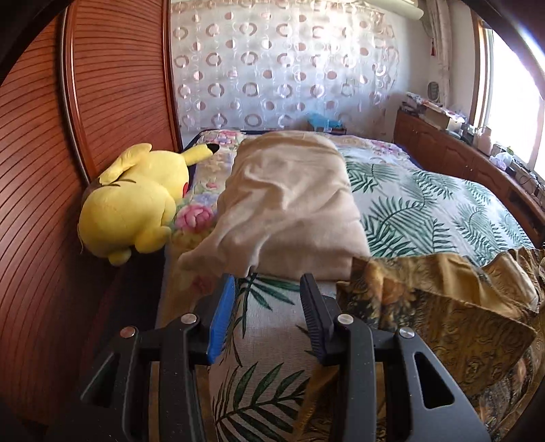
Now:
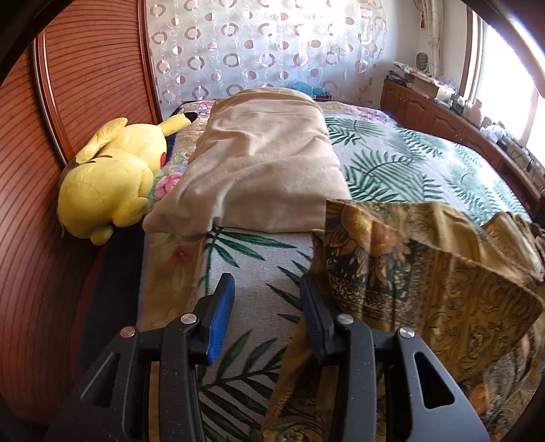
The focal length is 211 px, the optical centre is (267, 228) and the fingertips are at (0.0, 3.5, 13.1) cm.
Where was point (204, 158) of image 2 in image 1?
[240, 207]
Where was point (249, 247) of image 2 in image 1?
[281, 292]
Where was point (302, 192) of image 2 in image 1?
[328, 247]
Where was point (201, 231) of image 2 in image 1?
[238, 276]
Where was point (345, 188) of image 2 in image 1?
[364, 241]
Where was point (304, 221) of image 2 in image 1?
[329, 271]
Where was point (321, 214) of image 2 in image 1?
[344, 265]
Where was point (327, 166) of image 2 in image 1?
[349, 220]
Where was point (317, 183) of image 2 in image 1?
[342, 237]
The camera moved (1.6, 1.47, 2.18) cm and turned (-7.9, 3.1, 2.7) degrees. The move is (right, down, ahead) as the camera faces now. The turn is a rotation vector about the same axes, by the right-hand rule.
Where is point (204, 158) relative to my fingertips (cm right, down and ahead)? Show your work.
Match in image 1: (240, 207)
Lens distortion: too large to triangulate
Depth by eye ~ 16.2 cm
Right of the camera ~ -5.2 cm
Down from the camera ~ -5.8 cm
From the fingertips = (right, down, depth) - fingertips = (-5.2, -5.8, 16.2) - (0.0, 3.5, 13.1) = (-5.2, -9.3, 3.1) cm
Between the fingers? no
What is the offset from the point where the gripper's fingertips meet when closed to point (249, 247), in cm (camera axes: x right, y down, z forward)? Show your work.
Match in image 1: (281, 292)
Lens distortion: small
Corrected for the turn = (281, 292) rotated by (7.9, -3.1, -2.7) degrees = (272, 261)
Parallax in x = 272 - 249 = 23 px
Pixels from centre = 272 - 267 = 5 px
Depth = (focal length * move right - pixels from centre * move ahead) / parallax = (211 * 1.6 - 5 * 2.18) / 23 = (337.6 - 10.9) / 23 = 326.7 / 23 = 14.2 cm
Right of the camera = (x - centre x) * depth / focal length = (249 - 267) * 14.2 / 211 = -1.2 cm
Down from the camera = (y - centre y) * depth / focal length = (247 - 228) * 14.2 / 211 = 1.3 cm
From the fingertips = (right, down, depth) - fingertips = (-1.2, 1.3, 14.2) - (0.0, 3.5, 13.1) = (-1.2, -2.2, 1.1) cm
Between the fingers? no
